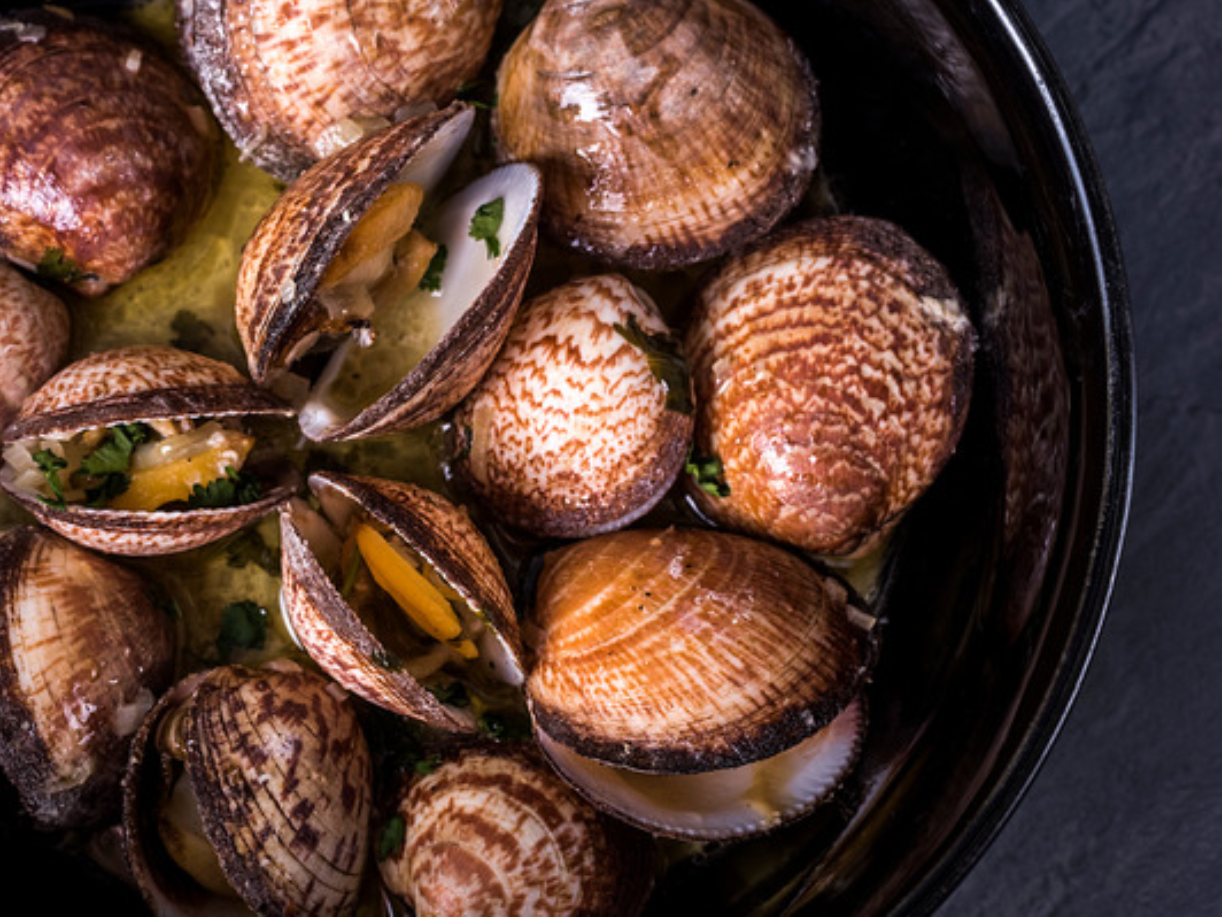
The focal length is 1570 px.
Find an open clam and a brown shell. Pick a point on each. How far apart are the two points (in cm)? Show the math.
Open clam: at (387, 279), depth ≈ 21.4 cm
Brown shell: at (687, 649), depth ≈ 19.6 cm
Difference in the image plane ≈ 6.1 cm
Depth difference = 21.4 − 19.6 = 1.8 cm
Distance = √(difference in the image plane² + depth difference²) = √(6.1² + 1.8²) = 6.4 cm
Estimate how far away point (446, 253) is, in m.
0.217
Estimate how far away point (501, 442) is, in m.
0.206
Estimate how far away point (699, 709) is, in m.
0.194
